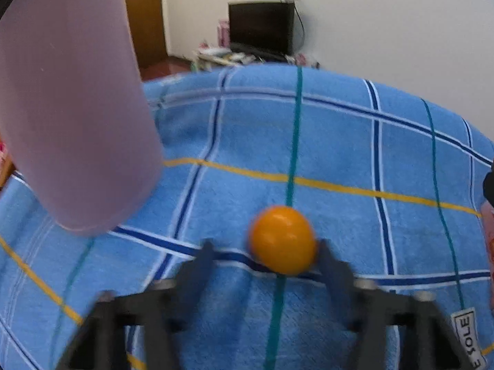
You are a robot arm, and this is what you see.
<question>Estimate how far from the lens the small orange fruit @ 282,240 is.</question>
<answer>roughly 11cm</answer>
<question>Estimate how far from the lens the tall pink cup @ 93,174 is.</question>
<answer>roughly 11cm</answer>
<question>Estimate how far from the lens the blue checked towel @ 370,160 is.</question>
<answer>roughly 17cm</answer>
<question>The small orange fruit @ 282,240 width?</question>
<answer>roughly 4cm</answer>
